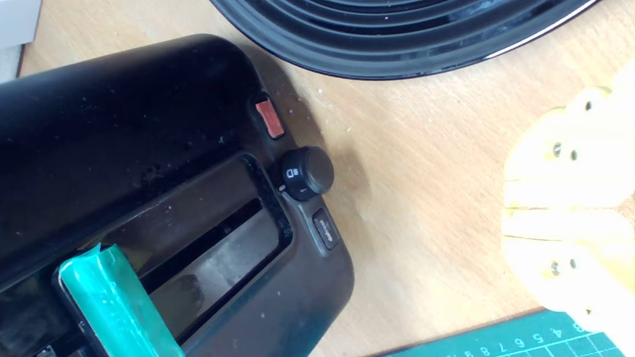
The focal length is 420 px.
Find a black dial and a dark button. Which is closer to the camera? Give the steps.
Black dial: pixel (308, 173), depth ≈ 28.6 cm
Dark button: pixel (321, 219), depth ≈ 31.8 cm
Comparison: 28.6 < 31.8
Answer: black dial
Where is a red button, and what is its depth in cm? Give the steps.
Location: (265, 109)
Edge pixels: (262, 102), (279, 137)
Apparent span = √((279 − 262)² + (137 − 102)²) = 39 px
Real span ≈ 2.8 cm
Distance = focal length × real span / apparent span = 420 × 2.8 / 39 = 30.2 cm
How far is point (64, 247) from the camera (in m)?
0.19
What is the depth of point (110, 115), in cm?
22.3
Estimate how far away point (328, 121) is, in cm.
33.2
